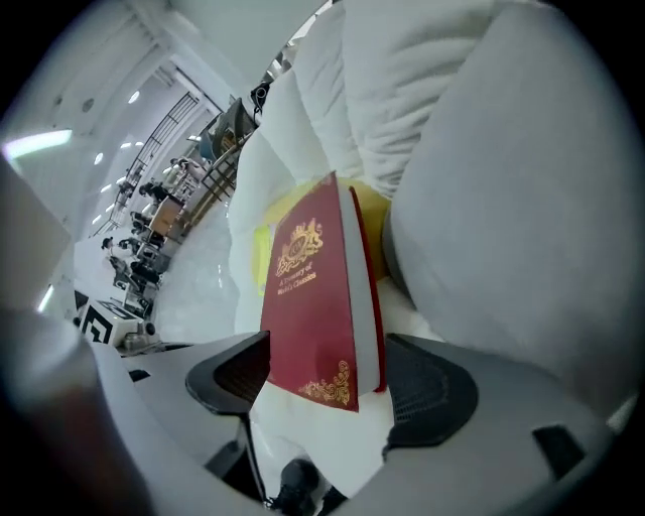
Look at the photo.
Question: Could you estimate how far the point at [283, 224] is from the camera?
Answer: 20.7 cm

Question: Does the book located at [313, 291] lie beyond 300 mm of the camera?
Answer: no

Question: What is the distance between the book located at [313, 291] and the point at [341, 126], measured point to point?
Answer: 30.5 cm

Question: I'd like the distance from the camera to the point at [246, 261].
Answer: 46.0 cm

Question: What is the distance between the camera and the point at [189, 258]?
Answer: 163.8 cm

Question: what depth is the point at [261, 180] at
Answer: 45.1 cm

